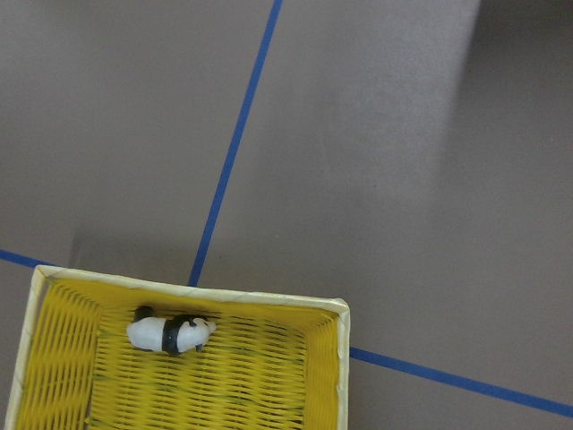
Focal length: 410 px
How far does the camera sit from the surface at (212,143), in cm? Around 45.3 centimeters.
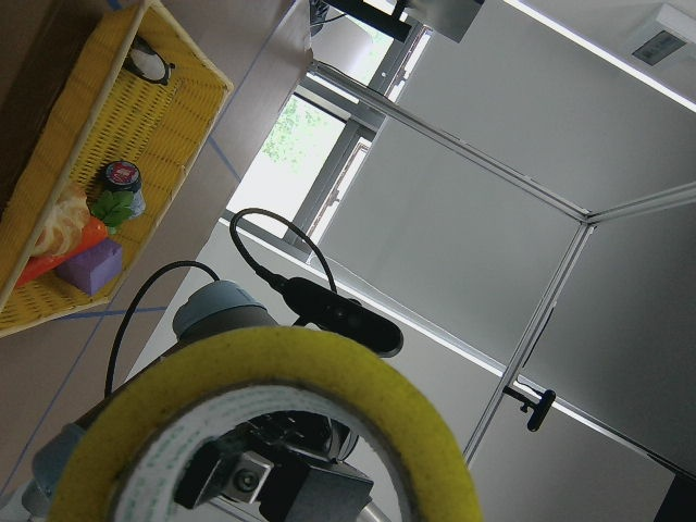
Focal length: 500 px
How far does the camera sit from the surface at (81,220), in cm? Around 59.8 centimeters.
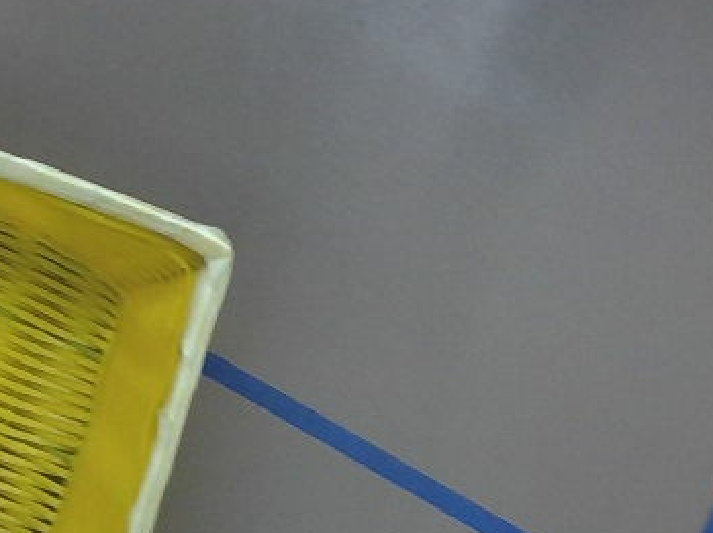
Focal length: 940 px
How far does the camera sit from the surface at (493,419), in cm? Around 43.1 centimeters.
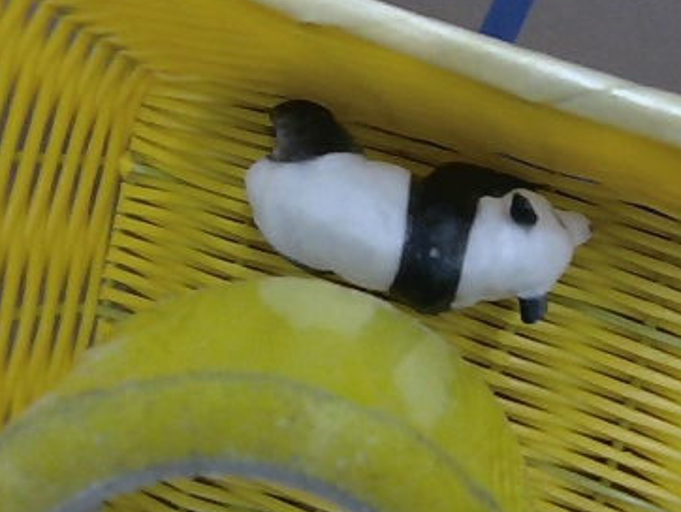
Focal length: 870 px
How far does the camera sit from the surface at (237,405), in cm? Around 14.1 centimeters.
